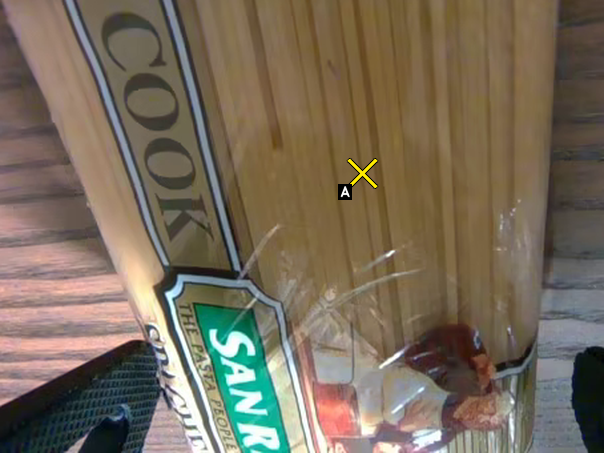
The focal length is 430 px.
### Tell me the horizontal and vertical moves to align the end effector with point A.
0.0in right and 1.9in up, then it's aligned.

